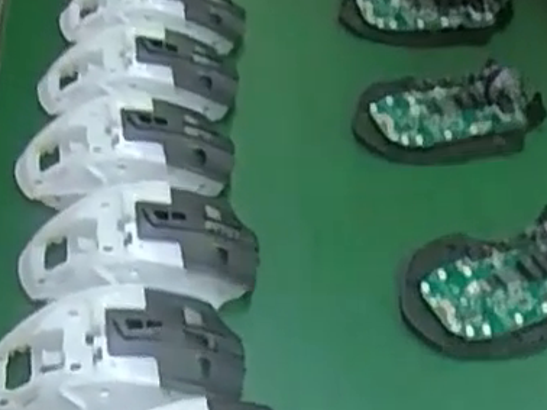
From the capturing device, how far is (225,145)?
0.514 m

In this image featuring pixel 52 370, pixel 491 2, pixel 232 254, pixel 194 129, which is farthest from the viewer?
pixel 491 2

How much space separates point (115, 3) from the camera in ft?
1.909

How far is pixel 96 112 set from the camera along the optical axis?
49.5 cm

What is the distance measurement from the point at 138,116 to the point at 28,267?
4.07 inches

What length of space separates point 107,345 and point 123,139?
133 mm

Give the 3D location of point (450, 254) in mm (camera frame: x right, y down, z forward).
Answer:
(92, 26, 496)

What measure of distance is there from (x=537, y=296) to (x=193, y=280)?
17.4 cm

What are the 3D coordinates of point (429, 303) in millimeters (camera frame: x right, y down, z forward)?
(76, 49, 466)

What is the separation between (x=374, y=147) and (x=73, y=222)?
19.3 cm

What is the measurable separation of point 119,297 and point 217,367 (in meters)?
0.054

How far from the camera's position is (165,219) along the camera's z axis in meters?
0.443

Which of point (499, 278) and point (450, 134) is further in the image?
point (450, 134)

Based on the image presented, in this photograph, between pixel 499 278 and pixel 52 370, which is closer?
pixel 52 370

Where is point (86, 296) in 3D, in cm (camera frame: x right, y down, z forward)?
(-8.5, 4.1, 41.0)

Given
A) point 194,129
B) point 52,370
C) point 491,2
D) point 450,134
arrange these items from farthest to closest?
point 491,2 → point 450,134 → point 194,129 → point 52,370

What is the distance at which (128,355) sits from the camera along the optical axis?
15.38 inches

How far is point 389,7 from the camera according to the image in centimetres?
63.9

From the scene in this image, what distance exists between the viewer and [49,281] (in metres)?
0.436

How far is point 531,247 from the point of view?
0.493 meters

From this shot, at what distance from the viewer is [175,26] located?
1.857ft

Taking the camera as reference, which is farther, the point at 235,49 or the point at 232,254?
the point at 235,49

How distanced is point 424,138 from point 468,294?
124 millimetres
